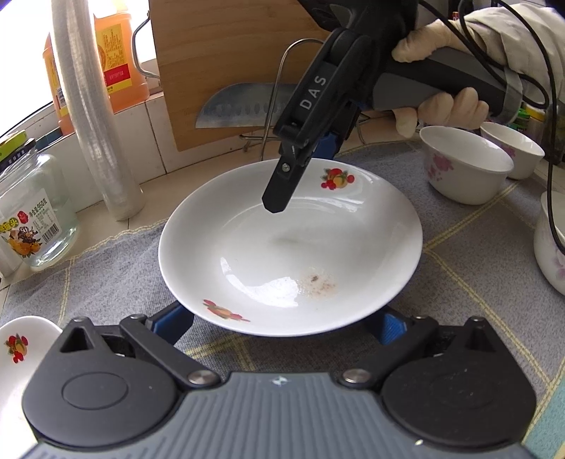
### Please determine whether the point at <496, 162> is closer to the camera than the point at <77, 369>. (yes/no)
No.

### Depth reading at the point at <458, 165> (centimetres)?
Approximately 18.4 cm.

### Tell me which of the point at <95, 216> and the point at <219, 22> is more distant from the lens.
The point at <95, 216>.

### The point at <154, 323> — depth (centimetres)?
Approximately 9.5 cm.

### Say how far the point at <458, 165> is from the point at <154, 323>. Report lengths in centimetres.
Approximately 24.5 cm.

